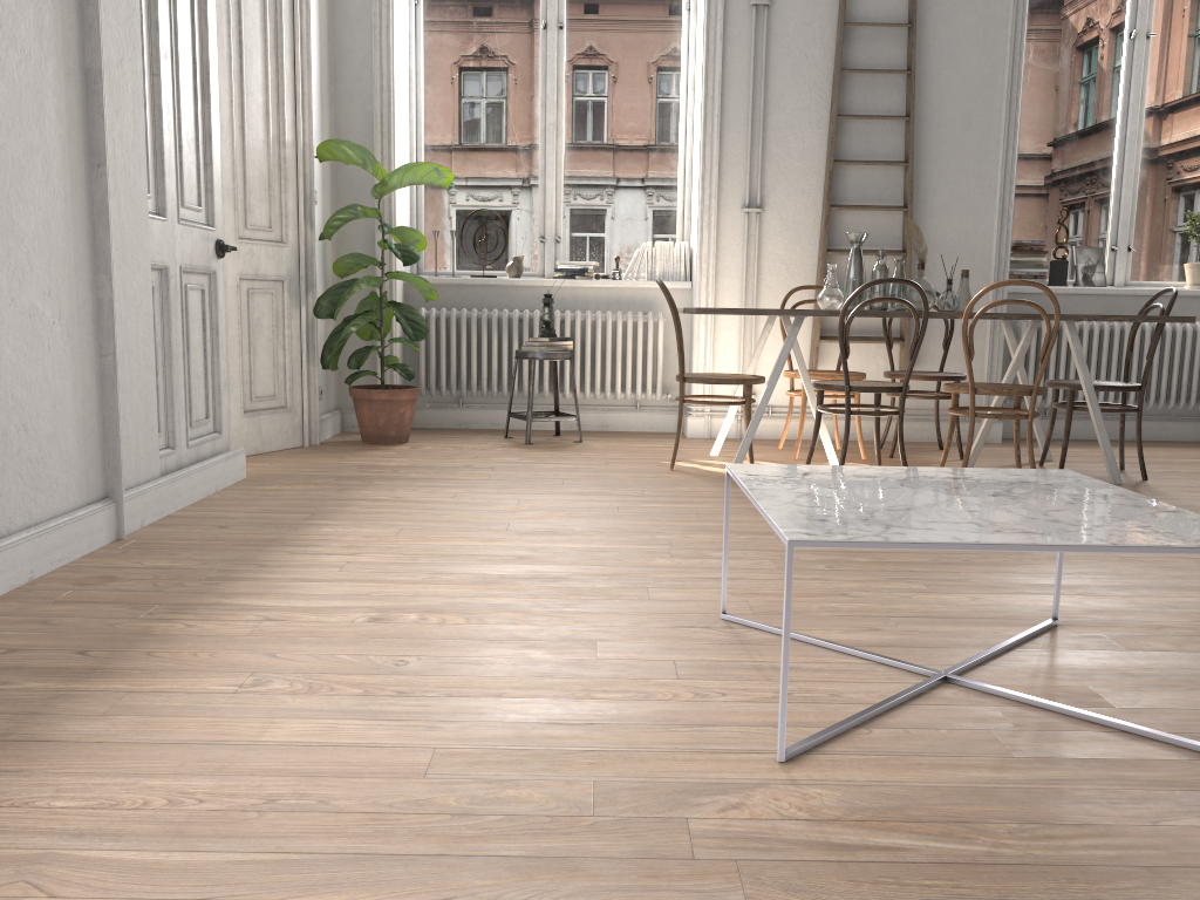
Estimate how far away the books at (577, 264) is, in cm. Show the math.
Edge pixels: (555, 264), (599, 264)
Physical size: about 27.7 cm
Size in pixels = 599 - 555 = 44 px
Focal length: about 1040 px
Depth = focal length * physical size / size in pixels = 1040 * 27.7 / 44 = 654.7 cm
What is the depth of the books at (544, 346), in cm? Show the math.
Edge pixels: (521, 346), (574, 345)
Physical size: about 30.7 cm
Size in pixels = sqrt((574 - 521)^2 + (346 - 345)^2) = 53 px
Depth = focal length * physical size / size in pixels = 1040 * 30.7 / 53 = 602.4 cm
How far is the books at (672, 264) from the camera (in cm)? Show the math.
Edge pixels: (674, 243), (672, 281)
Physical size: about 24.0 cm
Size in pixels = sqrt((674 - 672)^2 + (281 - 243)^2) = 38 px
Depth = focal length * physical size / size in pixels = 1040 * 24.0 / 38 = 656.8 cm
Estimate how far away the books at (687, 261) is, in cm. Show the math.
Edge pixels: (686, 241), (690, 281)
Physical size: about 25.0 cm
Size in pixels = sqrt((690 - 686)^2 + (281 - 241)^2) = 40 px
Depth = focal length * physical size / size in pixels = 1040 * 25.0 / 40 = 650.0 cm
